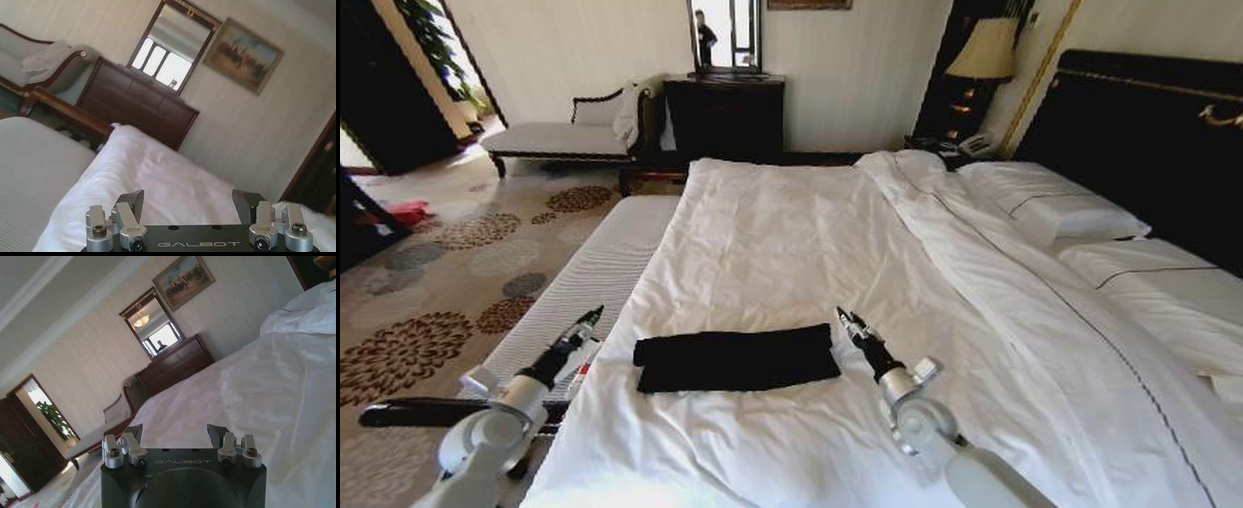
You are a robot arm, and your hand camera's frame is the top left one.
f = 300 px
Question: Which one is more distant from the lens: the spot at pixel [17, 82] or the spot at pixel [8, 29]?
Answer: spot at pixel [8, 29]

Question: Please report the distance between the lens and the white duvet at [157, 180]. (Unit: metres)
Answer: 1.01

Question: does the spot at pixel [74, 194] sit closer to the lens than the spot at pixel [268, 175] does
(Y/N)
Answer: Y

